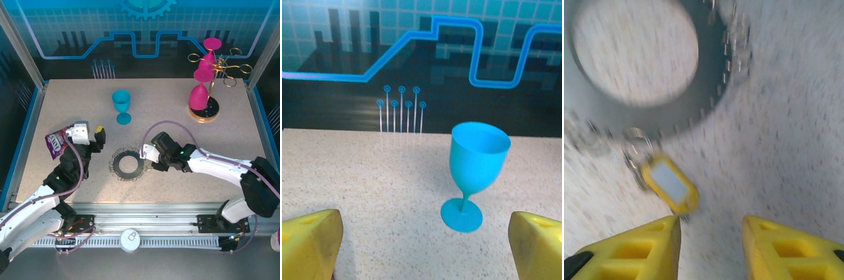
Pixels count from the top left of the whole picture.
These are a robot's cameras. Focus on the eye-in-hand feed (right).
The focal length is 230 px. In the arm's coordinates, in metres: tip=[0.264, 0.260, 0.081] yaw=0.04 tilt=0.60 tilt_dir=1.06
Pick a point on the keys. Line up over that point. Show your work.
Keys: at (669, 184)
Spot straight below the gripper: (676, 195)
Error right in the image ~ -0.005 m
Error up in the image ~ 0.008 m
Image right, in the arm's axes = (cos(yaw), sin(yaw)) = (cos(0.04), sin(0.04)) = (0.999, 0.040)
Image up, in the arm's axes = (-sin(yaw), cos(yaw)) = (-0.040, 0.999)
Move = error right * image right + error up * image up = -0.005 * (0.999, 0.040) + 0.008 * (-0.040, 0.999) = (-0.005, 0.008) m
New position = tip + move = (0.264, 0.260) + (-0.005, 0.008) = (0.259, 0.268) m
Length of the move = sqrt((-0.005)**2 + 0.008**2) = 0.009 m
Lined up to begin with (within 0.02 m)? 0.009 < 0.02, so yes
